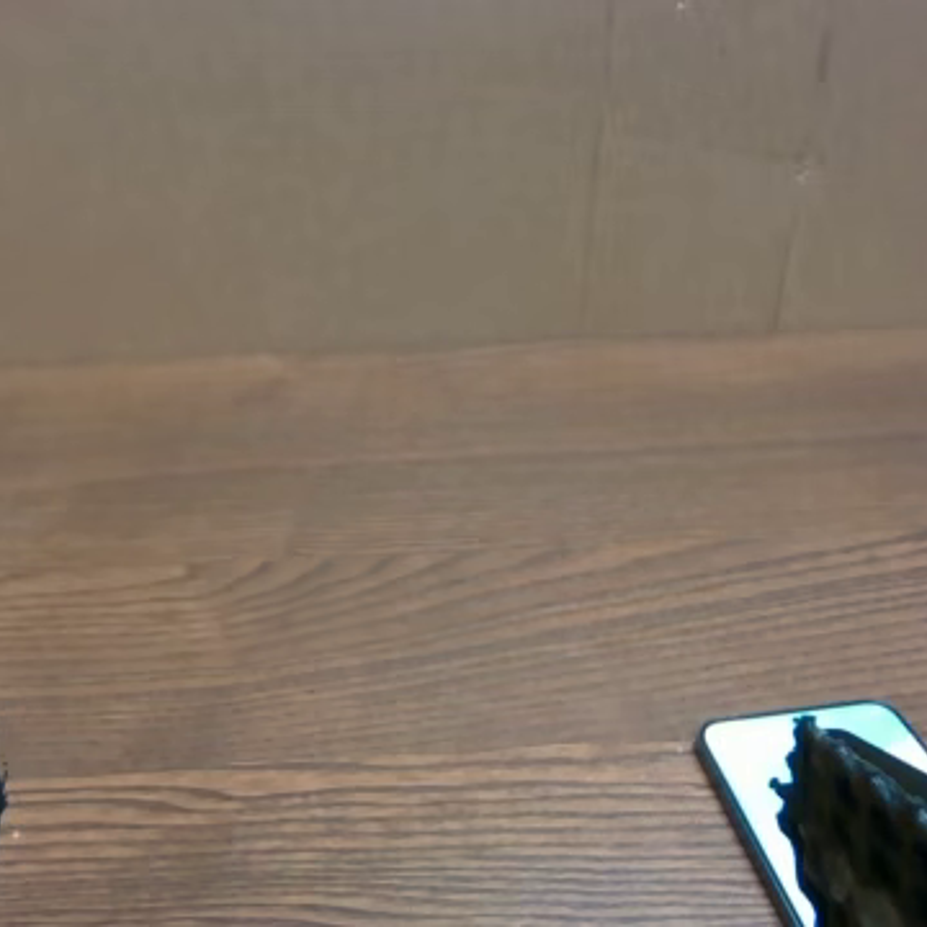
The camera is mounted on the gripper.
**Question:** Do you know how far the fingertips are from the phone @ (742, 745) (inches)?
**Answer:** 9.5 inches

